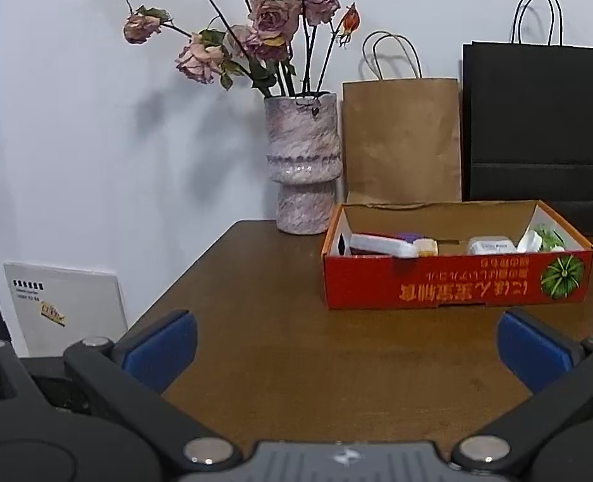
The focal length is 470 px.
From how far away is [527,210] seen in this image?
0.685 m

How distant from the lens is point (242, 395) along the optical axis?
0.411 metres

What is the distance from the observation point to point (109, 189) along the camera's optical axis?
39.53 inches

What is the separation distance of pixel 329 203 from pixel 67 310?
30.82 inches

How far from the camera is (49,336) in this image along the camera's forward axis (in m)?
1.192

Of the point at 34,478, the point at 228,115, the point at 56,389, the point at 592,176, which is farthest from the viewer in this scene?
the point at 228,115

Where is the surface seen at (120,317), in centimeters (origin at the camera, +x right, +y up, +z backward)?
(-43.8, -19.5, -110.6)

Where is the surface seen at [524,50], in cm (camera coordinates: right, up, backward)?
(35.8, 29.8, -64.1)

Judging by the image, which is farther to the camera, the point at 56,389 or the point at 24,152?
the point at 24,152

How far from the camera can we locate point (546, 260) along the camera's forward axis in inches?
19.10

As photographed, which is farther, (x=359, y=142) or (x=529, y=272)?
(x=359, y=142)

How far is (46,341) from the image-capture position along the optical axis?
3.943ft

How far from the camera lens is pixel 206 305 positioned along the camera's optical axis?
58.1 cm

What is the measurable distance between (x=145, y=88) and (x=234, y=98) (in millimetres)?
201

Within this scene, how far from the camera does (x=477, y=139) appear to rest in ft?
2.291

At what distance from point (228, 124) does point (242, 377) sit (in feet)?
1.914

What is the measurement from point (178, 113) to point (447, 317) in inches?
26.22

